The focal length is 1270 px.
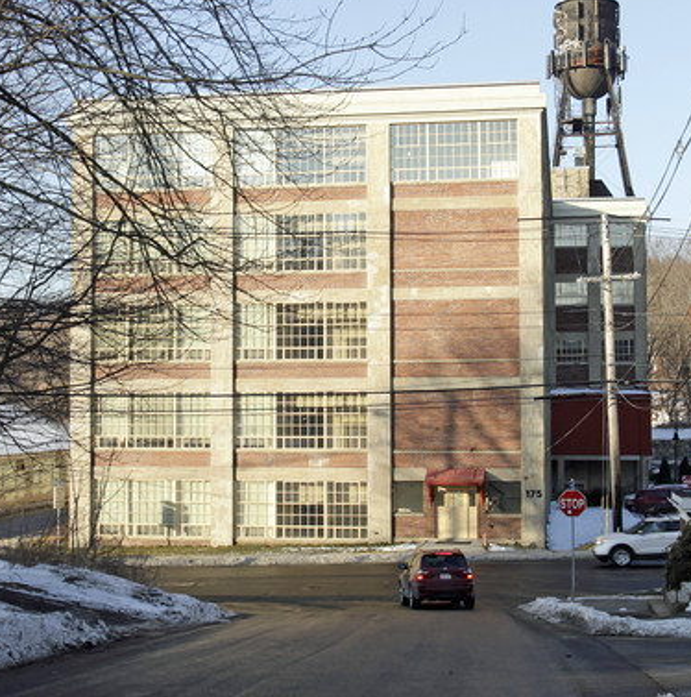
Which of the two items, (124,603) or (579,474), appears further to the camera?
(579,474)

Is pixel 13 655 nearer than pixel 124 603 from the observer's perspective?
Yes

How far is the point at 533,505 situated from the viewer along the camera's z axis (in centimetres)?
5319

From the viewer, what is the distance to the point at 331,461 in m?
54.7

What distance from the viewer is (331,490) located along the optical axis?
54910mm

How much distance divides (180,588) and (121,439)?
58.3 ft

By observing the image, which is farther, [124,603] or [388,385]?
[388,385]

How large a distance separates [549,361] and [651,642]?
1505 inches

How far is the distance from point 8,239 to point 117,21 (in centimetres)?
259

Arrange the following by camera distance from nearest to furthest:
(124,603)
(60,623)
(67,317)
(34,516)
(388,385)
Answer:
(67,317) → (60,623) → (124,603) → (34,516) → (388,385)

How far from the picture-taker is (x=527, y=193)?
5303 cm

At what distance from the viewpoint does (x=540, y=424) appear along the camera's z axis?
175 feet

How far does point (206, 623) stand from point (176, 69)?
1374 centimetres

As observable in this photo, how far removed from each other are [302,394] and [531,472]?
10228 mm

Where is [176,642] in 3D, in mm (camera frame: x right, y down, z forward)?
(-2407, 4180, 18058)

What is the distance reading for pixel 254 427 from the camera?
5506cm

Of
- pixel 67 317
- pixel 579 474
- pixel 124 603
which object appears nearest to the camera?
pixel 67 317

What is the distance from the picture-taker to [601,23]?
71057 millimetres

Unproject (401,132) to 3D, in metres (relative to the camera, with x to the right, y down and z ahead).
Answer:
(2.39, -9.21, 54.19)

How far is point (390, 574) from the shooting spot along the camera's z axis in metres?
44.7

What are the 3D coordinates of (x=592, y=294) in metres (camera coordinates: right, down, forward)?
(14.14, -3.08, 73.32)

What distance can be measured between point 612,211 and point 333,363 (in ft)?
77.9

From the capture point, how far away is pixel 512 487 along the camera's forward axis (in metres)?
53.6
